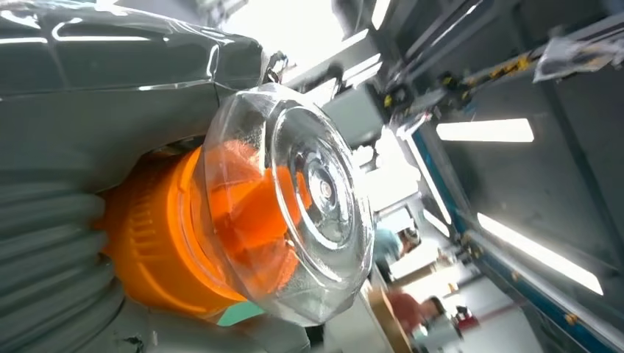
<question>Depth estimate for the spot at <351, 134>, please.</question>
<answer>Roughly 1.337 meters.</answer>
